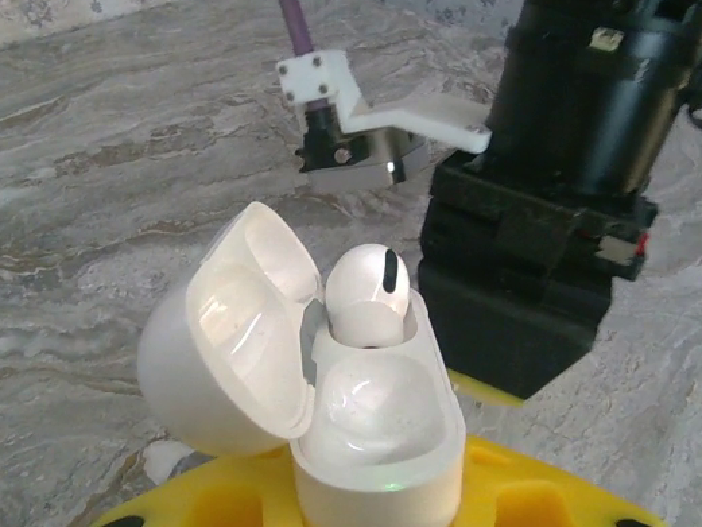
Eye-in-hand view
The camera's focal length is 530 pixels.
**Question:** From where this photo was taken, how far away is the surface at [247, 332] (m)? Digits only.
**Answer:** 0.065

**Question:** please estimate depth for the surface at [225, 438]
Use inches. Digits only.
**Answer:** 2.4

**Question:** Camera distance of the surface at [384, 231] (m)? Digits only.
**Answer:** 0.345

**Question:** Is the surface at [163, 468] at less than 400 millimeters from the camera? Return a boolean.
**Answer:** true

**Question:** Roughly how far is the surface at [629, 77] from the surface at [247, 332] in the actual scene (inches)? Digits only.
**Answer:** 4.9

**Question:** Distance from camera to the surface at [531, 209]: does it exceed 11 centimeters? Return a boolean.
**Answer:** true

